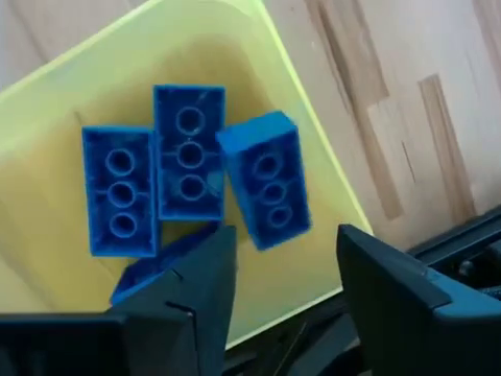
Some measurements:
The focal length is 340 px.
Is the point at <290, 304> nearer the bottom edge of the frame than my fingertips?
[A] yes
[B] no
A
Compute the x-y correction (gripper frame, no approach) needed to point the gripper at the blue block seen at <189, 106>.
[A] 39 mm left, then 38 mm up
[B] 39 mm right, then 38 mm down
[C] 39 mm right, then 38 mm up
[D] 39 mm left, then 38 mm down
A
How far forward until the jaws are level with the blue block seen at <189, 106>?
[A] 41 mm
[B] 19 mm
A
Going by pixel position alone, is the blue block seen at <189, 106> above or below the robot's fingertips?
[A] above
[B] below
A
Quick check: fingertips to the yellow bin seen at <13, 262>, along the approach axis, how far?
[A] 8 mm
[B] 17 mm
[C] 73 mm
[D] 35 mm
C
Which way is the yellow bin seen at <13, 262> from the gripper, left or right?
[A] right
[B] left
B
